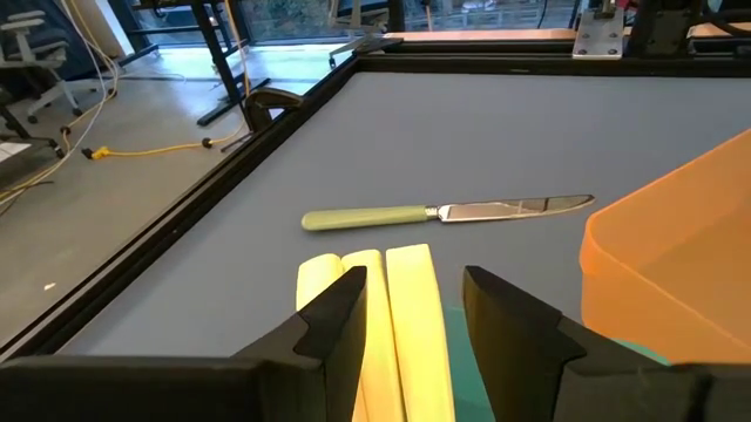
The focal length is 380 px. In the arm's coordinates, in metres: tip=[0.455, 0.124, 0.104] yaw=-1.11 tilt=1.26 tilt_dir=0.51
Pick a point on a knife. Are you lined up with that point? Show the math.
Knife: at (535, 206)
Where the gripper would land if it went straight down: (422, 348)
Error right in the picture ≈ 0.090 m
Error up in the picture ≈ 0.148 m
Picture right, in the arm's axes = (cos(yaw), sin(yaw)) = (cos(-1.11), sin(-1.11)) = (0.445, -0.896)
Picture up, in the arm's axes = (-sin(yaw), cos(yaw)) = (0.896, 0.445)
Move = error right × picture right + error up × picture up = 0.090 × (0.445, -0.896) + 0.148 × (0.896, 0.445) = (0.173, -0.015) m
Goal = tip + move = (0.455, 0.124) + (0.173, -0.015) = (0.628, 0.109) m
Distance to move = √(0.173² + (-0.015)²) = 0.174 m
Lined up (within 0.02 m)? 0.174 ≥ 0.02, so no
